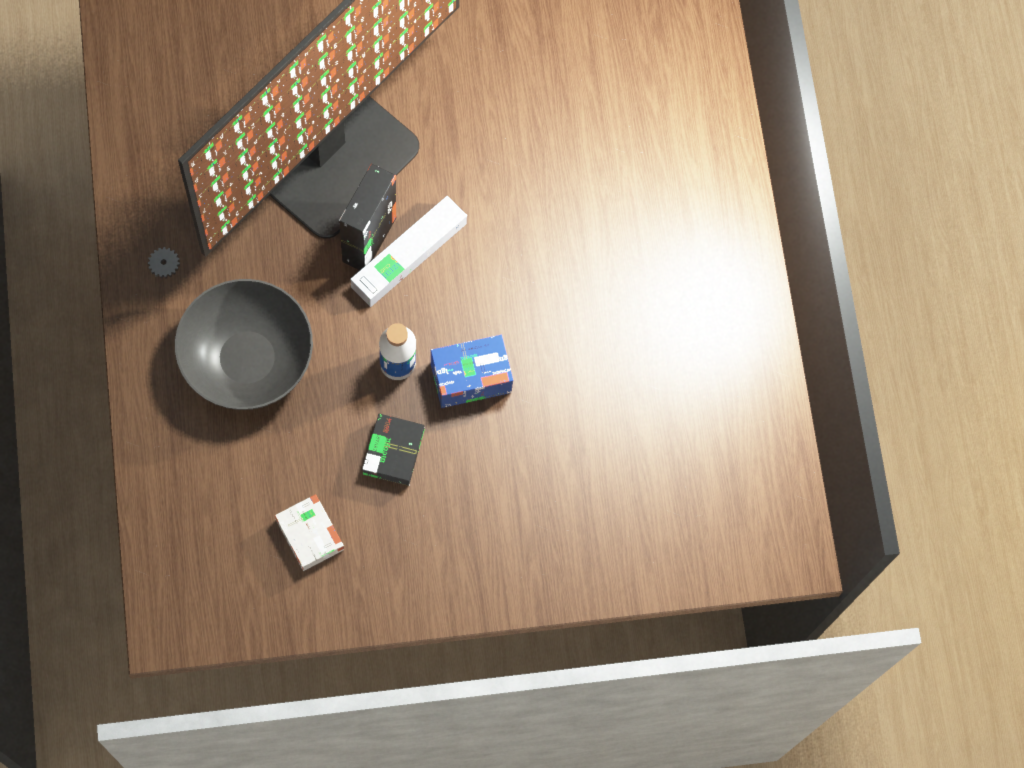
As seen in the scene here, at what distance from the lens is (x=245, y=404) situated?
3089 millimetres

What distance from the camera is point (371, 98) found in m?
3.27

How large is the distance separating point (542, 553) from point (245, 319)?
0.56 meters

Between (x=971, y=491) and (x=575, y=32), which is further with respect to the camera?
(x=971, y=491)

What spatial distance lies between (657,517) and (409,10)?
80.6 centimetres

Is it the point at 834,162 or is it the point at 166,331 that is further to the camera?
the point at 834,162

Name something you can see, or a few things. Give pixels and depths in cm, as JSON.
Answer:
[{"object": "box", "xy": [393, 449], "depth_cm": 308.1}]

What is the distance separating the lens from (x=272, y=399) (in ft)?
10.12

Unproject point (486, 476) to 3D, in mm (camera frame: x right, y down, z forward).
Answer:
(-37, 134, 3105)

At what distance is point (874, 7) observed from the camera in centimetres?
428.9

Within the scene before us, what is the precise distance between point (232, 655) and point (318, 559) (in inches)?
7.07

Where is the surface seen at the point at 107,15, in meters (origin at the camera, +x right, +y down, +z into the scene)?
(-0.622, -0.566, 3.298)

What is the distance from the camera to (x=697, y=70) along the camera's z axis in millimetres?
3317

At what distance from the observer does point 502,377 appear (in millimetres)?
3088

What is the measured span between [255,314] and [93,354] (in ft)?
3.08

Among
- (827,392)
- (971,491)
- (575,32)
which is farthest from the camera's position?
(971,491)

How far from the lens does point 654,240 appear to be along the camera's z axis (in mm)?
3228

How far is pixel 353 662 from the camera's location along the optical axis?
12.612 ft
